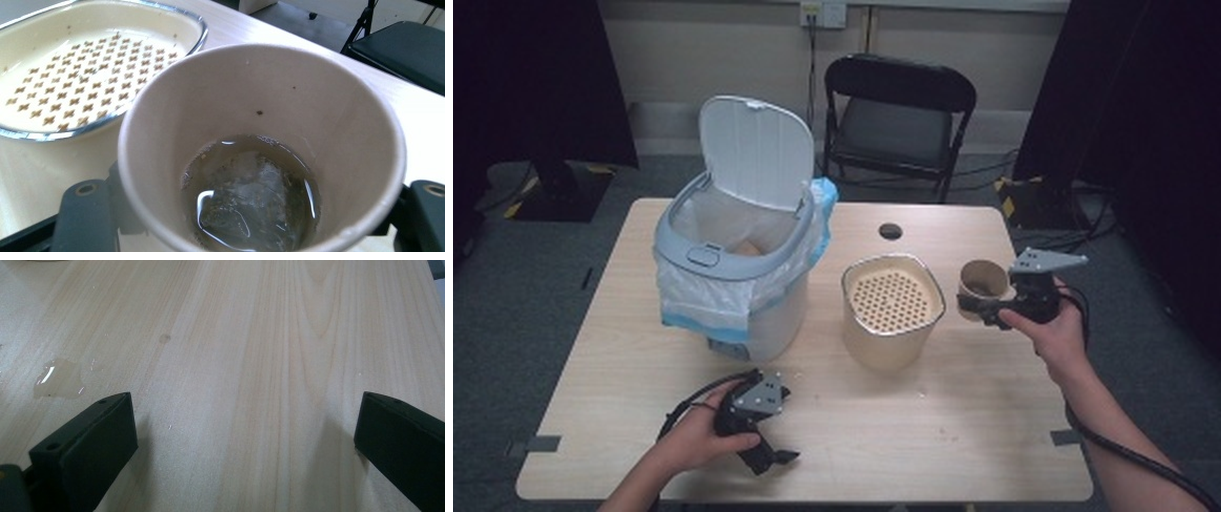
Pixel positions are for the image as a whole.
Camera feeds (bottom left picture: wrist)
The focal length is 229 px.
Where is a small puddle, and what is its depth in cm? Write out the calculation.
Position in the image: (57, 379)
Edges: (38, 378), (80, 378)
Size in the image = 80 − 38 = 42 px
Real size ≈ 2.0 cm
Distance = focal length × real size / size in the image = 229 × 2.0 / 42 = 10.9 cm
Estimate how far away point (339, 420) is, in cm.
10.1
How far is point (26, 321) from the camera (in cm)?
12.6
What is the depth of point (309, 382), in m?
0.11
